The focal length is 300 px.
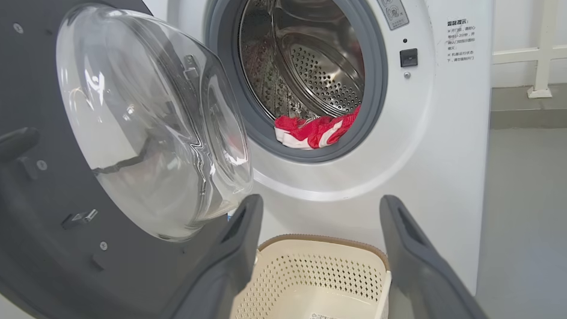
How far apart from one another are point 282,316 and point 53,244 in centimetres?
48.9

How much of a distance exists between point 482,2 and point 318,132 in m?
0.304

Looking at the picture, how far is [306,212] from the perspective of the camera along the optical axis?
573mm

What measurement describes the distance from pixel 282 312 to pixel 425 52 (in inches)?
20.86

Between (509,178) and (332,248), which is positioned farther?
(509,178)

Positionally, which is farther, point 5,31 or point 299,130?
point 299,130

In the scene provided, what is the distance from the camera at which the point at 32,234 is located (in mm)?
183

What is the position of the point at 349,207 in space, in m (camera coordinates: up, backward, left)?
(-0.084, -0.506, -0.115)

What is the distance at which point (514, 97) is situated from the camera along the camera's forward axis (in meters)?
0.822

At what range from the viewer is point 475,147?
341mm

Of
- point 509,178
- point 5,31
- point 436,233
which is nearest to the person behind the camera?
point 5,31

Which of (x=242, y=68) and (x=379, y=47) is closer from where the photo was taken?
(x=379, y=47)

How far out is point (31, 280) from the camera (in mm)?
186

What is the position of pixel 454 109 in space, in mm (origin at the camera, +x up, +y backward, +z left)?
(59, -332, -203)

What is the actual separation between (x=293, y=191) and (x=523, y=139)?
2.335 feet

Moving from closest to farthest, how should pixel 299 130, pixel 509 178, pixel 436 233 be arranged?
pixel 436 233, pixel 299 130, pixel 509 178

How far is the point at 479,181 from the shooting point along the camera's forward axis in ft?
1.176

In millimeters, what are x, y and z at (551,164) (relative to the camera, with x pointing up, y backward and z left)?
(-12, -669, -674)

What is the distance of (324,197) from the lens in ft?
1.749

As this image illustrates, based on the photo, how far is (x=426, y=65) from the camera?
1.108 ft

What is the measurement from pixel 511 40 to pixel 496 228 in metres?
0.557

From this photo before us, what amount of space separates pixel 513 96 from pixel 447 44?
0.749 m

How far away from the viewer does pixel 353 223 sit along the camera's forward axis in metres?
0.522
